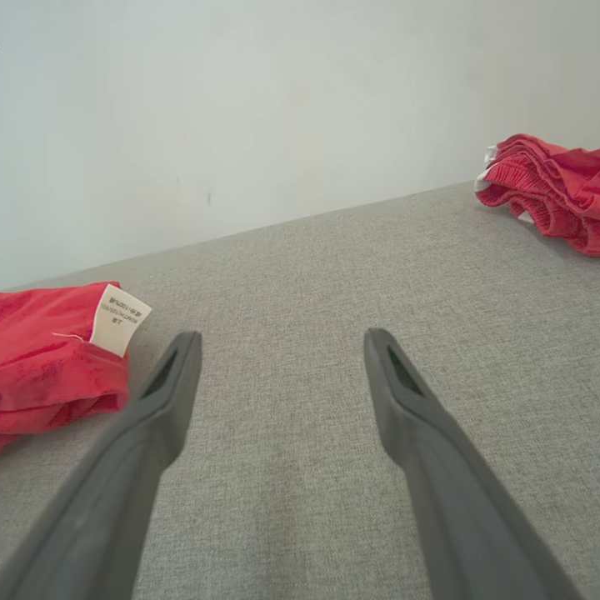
Query: Next: overall length of the white care label at (120, 315).
1. 0.059m 2. 0.032m
Result: 2. 0.032m
Query: Camera distance of the white care label at (120, 315)?
1. 0.211m 2. 0.439m
Result: 1. 0.211m
Query: Find the true width of the white care label at (120, 315).
1. 0.010m 2. 0.022m 3. 0.102m 4. 0.047m
Result: 2. 0.022m
